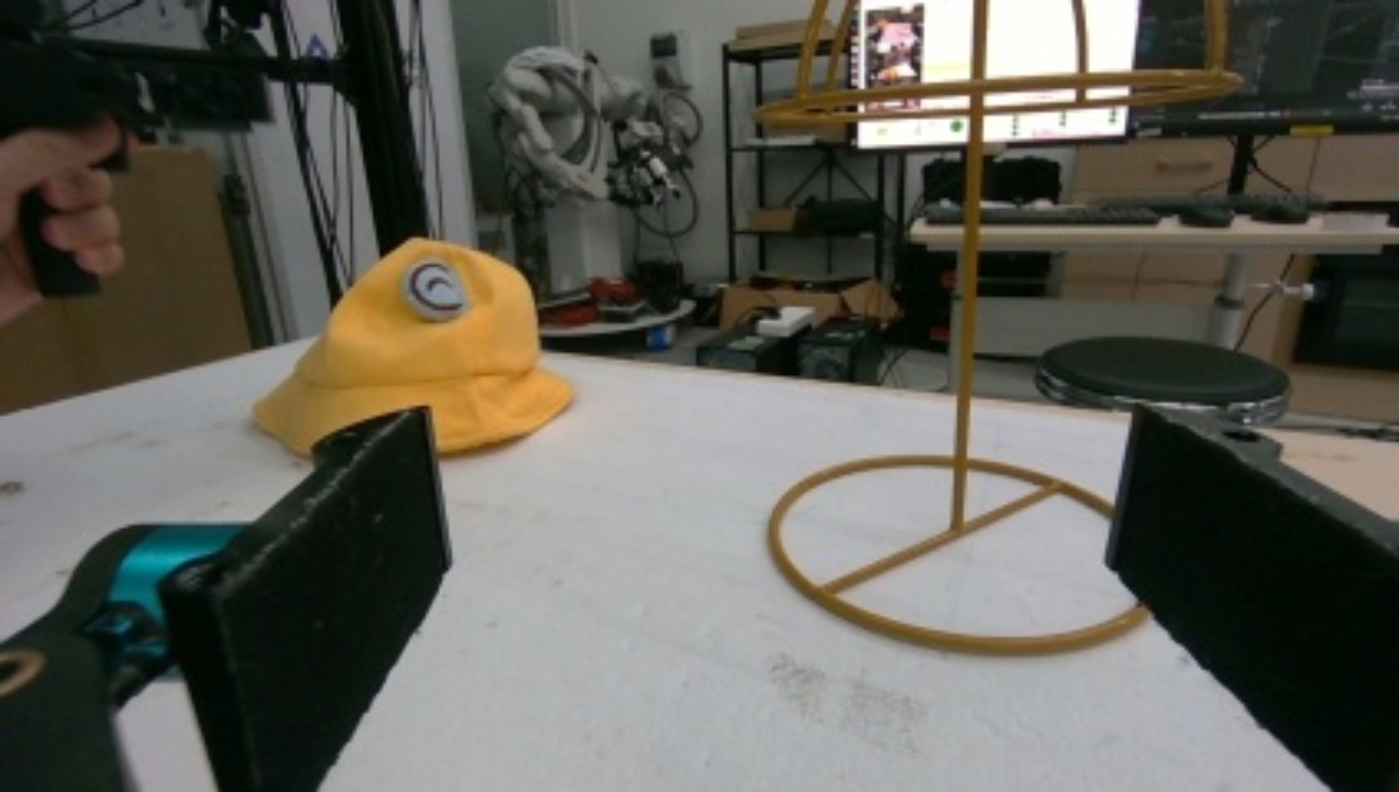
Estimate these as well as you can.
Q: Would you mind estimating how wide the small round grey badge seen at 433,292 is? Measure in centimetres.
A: 4.3 centimetres
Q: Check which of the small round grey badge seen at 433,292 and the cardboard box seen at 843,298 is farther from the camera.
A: The cardboard box lies farther out.
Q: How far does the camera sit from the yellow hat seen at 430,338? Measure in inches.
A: About 17.2 inches.
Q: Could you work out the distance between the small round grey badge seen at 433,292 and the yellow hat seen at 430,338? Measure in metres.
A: Just about 0.034 metres.
